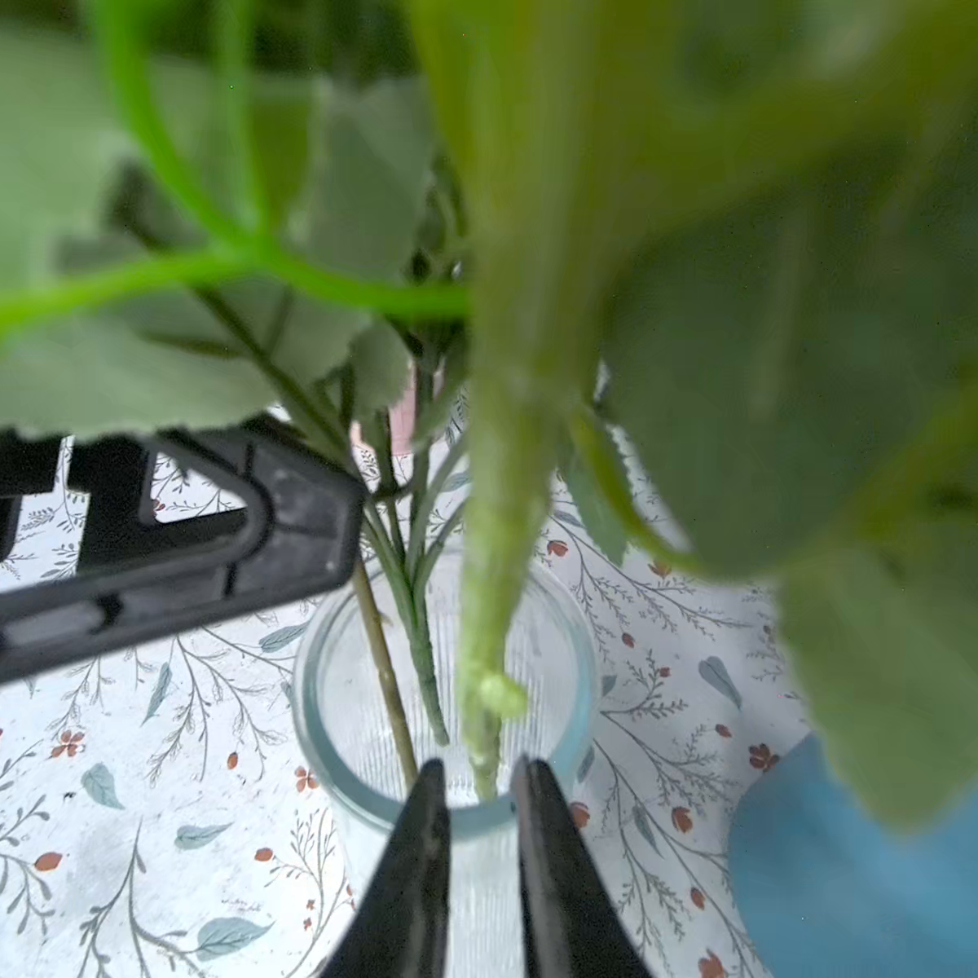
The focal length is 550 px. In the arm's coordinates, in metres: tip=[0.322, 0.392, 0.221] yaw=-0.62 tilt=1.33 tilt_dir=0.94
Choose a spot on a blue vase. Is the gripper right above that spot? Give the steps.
Blue vase: pixel (919, 881)
Going straight down, the gripper lands: below the image
Error right in the image: about 0.132 m
Error up in the image: about 0.009 m
Image right, in the arm's axes = (cos(yaw), sin(yaw)) = (cos(-0.62), sin(-0.62)) = (0.814, -0.581)
Image up, in the arm's axes = (-sin(yaw), cos(yaw)) = (0.581, 0.814)
Move = error right * image right + error up * image up = 0.132 * (0.814, -0.581) + 0.009 * (0.581, 0.814) = (0.113, -0.069) m
Target = tip + move = (0.322, 0.392) + (0.113, -0.069) = (0.435, 0.323) m
Distance to move = sqrt(0.113^2 + (-0.069)^2) = 0.132 m
Lined up (within 0.02 m)? 0.132 >= 0.02, so no
